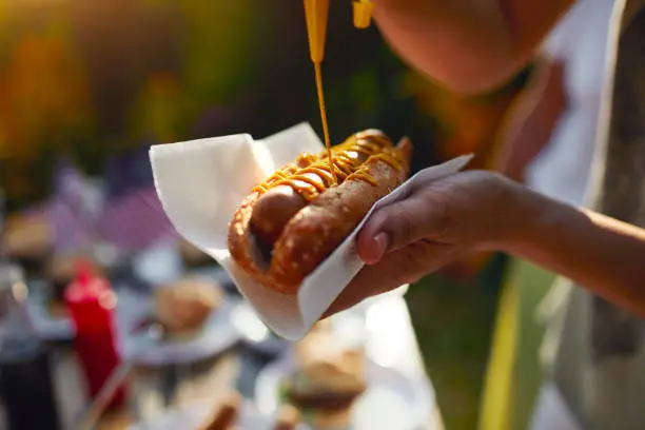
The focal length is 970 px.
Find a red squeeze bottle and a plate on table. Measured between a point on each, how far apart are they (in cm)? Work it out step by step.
Red squeeze bottle: pixel (94, 329), depth ≈ 140.4 cm
Plate on table: pixel (192, 345), depth ≈ 144.5 cm
Difference in the image plane ≈ 13.9 cm
Depth difference = 144.5 - 140.4 = 4.1 cm
Distance = sqrt(difference in the image plane^2 + depth difference^2) = sqrt(13.9^2 + 4.1^2) = 14.5 cm
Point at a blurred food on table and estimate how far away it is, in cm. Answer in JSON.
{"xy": [187, 306], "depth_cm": 148.8}
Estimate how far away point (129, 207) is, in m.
1.804
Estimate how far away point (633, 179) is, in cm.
123.0
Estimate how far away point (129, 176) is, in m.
1.937
